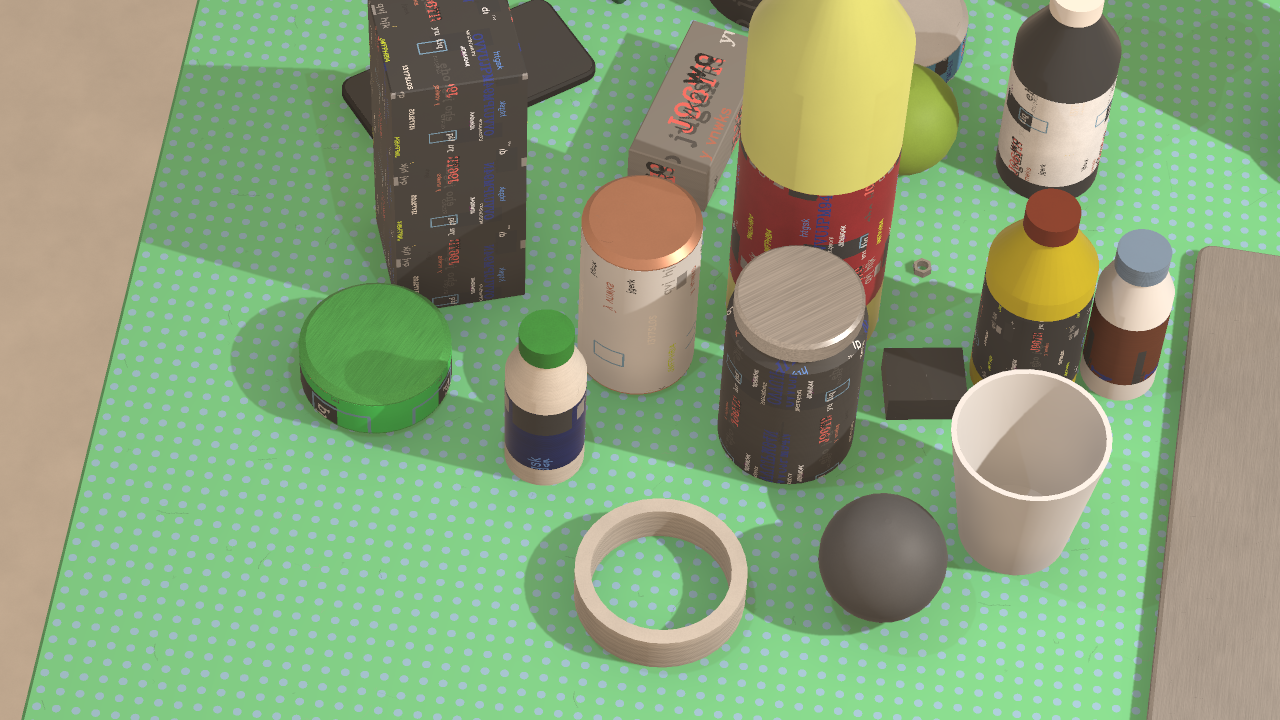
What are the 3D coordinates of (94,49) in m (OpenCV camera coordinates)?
(-0.491, -0.279, 3.371)

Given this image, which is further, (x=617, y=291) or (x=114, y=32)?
(x=114, y=32)

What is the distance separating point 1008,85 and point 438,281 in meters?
0.349

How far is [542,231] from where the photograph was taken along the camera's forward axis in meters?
2.175

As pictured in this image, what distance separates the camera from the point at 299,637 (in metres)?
2.005

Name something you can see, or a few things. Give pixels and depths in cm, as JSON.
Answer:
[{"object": "box", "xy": [694, 113], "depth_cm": 218.4}, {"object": "bottle", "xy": [1036, 292], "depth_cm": 202.4}]

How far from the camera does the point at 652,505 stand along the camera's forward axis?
80.08 inches

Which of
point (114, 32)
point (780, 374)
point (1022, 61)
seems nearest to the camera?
point (780, 374)

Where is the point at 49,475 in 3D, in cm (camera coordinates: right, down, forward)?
(-48.8, 9.5, 309.5)

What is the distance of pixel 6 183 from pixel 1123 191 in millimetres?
1360

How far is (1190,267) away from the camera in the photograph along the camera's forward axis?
2.174 meters

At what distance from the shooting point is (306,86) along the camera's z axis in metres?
2.234

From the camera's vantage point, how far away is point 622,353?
2073 mm

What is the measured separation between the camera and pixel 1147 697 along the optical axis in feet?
6.562

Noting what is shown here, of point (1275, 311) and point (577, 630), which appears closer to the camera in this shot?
point (577, 630)

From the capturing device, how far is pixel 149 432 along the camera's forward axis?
81.94 inches

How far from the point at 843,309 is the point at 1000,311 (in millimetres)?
108

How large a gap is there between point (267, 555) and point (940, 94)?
47.8 cm
